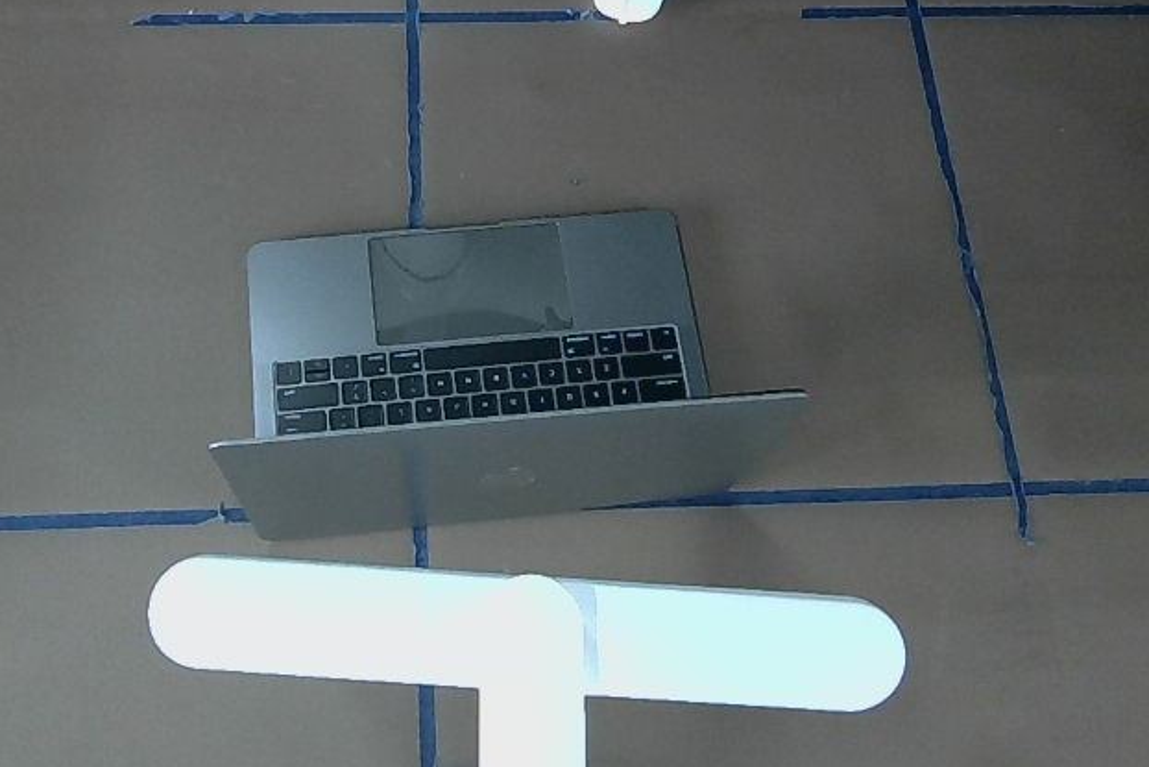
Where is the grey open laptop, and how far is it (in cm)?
(355, 401), 85.2 cm
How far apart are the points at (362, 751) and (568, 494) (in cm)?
20.7
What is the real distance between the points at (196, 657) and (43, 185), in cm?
56.2
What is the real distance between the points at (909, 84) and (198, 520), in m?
0.628
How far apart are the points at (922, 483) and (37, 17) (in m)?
0.737
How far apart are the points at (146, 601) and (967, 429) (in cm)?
61.2
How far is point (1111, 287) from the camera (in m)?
0.925
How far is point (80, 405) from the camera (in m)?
0.854
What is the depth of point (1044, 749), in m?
0.788
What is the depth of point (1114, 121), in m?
0.986
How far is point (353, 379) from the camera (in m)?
0.859
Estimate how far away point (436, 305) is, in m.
0.884
